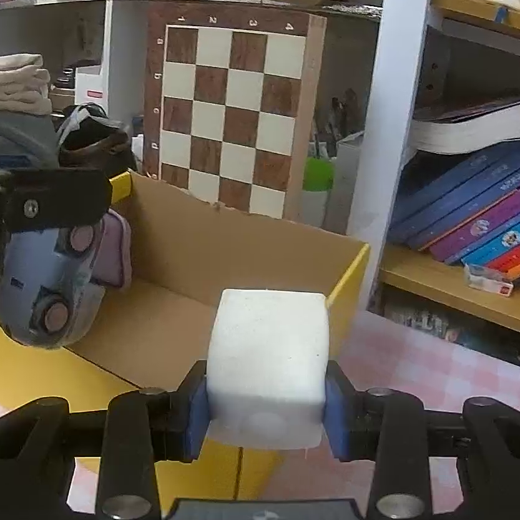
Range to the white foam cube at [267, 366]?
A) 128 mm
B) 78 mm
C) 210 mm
A
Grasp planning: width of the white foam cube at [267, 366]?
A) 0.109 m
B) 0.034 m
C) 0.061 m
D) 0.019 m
B
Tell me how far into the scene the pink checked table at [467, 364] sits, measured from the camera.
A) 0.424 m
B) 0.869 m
A
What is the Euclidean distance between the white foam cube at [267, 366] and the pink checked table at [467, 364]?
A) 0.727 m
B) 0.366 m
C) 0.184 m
B
